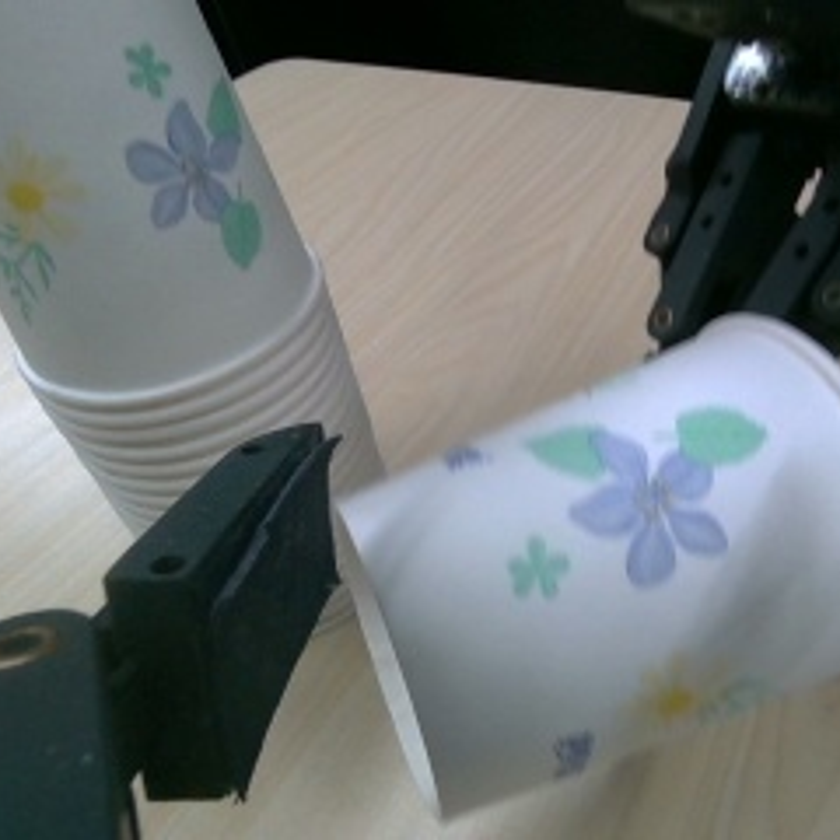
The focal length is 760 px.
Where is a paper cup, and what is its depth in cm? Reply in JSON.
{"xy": [596, 575], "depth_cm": 11.3}
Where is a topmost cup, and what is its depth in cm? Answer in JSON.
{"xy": [61, 99], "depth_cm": 12.7}
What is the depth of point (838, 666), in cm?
13.1
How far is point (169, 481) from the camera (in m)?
0.18
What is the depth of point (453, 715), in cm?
11.1
